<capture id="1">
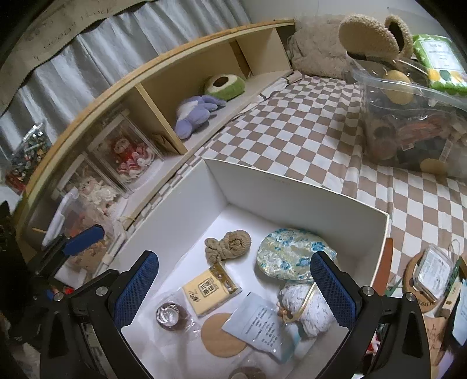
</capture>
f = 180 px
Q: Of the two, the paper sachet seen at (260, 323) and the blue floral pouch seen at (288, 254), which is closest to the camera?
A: paper sachet
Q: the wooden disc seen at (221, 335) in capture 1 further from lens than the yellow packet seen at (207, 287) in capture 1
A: No
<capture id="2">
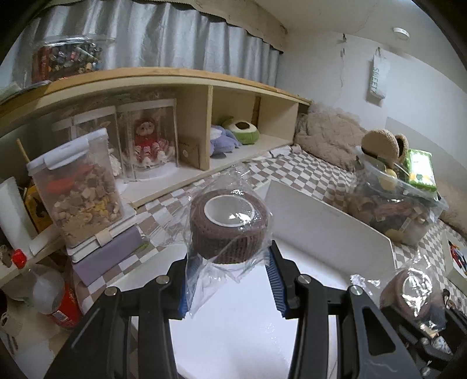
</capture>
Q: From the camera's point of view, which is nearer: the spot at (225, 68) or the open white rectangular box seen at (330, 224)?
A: open white rectangular box seen at (330, 224)
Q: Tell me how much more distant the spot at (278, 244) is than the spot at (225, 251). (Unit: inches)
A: 10.0
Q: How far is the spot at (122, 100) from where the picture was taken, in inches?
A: 13.1
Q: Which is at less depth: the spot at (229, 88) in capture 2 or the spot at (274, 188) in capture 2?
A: spot at (274, 188) in capture 2
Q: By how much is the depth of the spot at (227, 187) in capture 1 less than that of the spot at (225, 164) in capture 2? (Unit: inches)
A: 11.2
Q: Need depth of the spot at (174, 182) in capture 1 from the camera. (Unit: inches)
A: 18.2
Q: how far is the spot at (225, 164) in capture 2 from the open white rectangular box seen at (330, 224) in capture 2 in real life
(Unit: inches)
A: 15.5
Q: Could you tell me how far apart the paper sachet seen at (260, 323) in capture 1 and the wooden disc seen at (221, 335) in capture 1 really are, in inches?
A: 2.2
